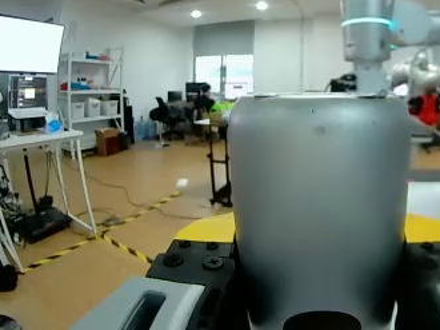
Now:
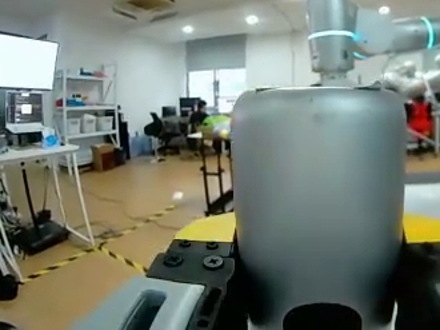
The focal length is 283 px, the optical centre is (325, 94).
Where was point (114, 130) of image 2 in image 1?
[118, 114]
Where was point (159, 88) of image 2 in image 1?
[165, 73]
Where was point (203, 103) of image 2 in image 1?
[208, 88]
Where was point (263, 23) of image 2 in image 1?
[273, 9]
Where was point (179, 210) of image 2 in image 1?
[184, 197]
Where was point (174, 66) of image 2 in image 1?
[181, 50]
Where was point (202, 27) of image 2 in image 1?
[210, 12]
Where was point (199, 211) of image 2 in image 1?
[204, 199]
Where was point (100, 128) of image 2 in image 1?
[105, 113]
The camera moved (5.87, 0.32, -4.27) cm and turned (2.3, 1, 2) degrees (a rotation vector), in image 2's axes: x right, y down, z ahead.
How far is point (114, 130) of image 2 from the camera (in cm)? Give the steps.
In image 1: (118, 114)
Lens distortion: too large to triangulate
Depth by eye ≈ 373.1 cm
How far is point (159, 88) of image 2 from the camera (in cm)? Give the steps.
In image 1: (165, 73)
Lens distortion: too large to triangulate
Depth by eye ≈ 493.8 cm
